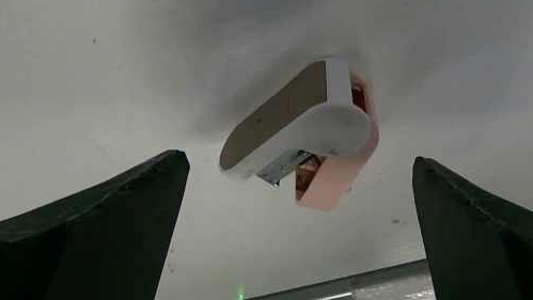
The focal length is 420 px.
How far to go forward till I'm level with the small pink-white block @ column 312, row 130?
0.3 in.

